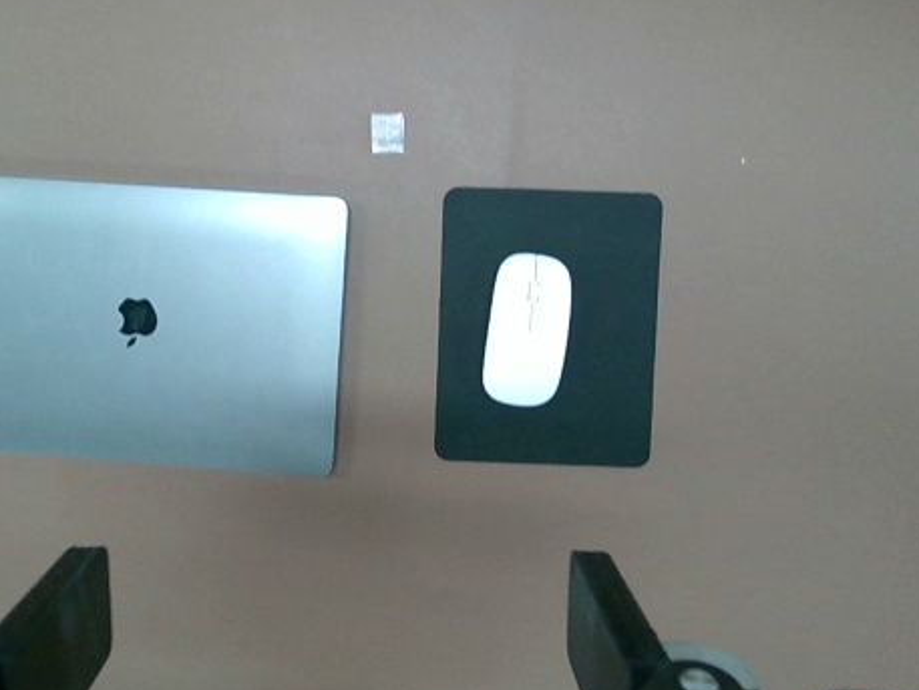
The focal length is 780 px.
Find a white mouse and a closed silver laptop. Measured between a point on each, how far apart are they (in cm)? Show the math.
White mouse: at (529, 328), depth: about 58.7 cm
Closed silver laptop: at (204, 389), depth: about 59.0 cm
Gap across the image: about 25.0 cm
Depth gap = 59.0 - 58.7 = 0.3 cm
Distance = sqrt(gap across the image^2 + depth gap^2) = sqrt(25.0^2 + 0.3^2) = 25.0 cm
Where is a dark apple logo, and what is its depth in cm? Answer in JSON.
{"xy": [137, 314], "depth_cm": 58.9}
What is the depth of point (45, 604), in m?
0.127
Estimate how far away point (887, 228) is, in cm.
57.4
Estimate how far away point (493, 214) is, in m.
0.584
